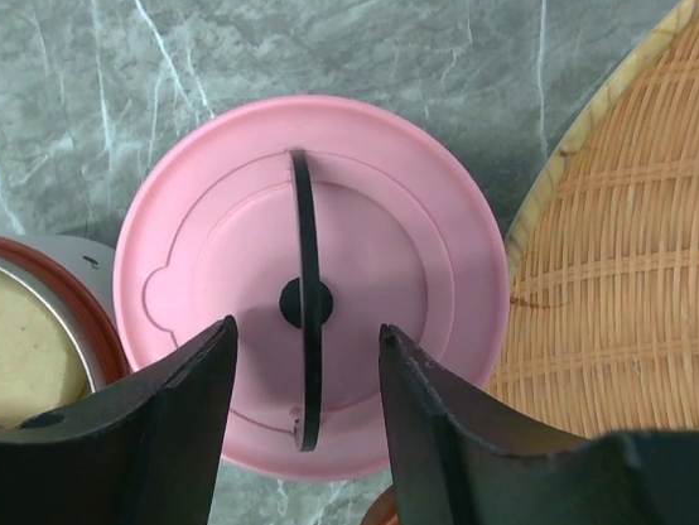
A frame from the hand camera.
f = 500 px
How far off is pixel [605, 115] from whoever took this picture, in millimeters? 183 mm
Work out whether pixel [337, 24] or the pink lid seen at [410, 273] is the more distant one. pixel [337, 24]
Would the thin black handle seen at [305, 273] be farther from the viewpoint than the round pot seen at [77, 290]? nope
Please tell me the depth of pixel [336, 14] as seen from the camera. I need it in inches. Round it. 9 in
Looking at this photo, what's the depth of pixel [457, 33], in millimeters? 220 mm
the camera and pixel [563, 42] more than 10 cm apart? yep
